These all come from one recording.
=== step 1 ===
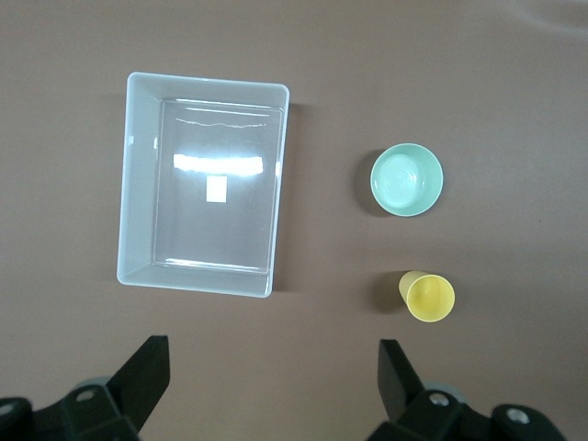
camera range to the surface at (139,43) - 61.5 cm
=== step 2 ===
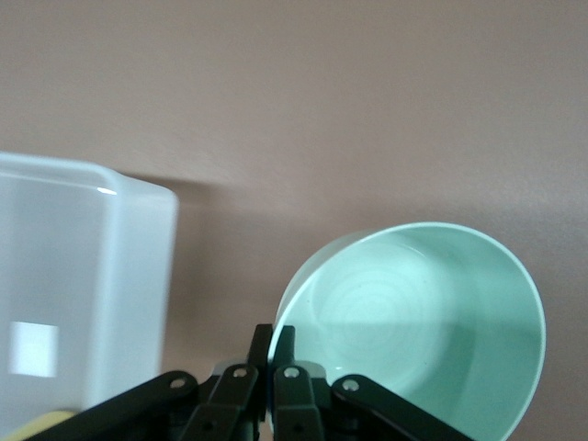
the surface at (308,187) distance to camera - 27.2 cm
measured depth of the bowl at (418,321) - 19.2 cm
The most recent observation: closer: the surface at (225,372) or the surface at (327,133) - the surface at (225,372)
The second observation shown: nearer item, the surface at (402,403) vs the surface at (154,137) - the surface at (402,403)
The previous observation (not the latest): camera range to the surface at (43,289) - 64.4 cm
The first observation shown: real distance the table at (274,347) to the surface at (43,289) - 43.4 cm
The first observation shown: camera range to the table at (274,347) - 64.9 cm
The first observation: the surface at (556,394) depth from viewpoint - 65.0 cm
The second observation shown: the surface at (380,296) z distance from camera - 19.0 cm
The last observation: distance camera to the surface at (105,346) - 20.6 cm
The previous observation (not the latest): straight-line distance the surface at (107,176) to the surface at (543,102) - 77.8 cm
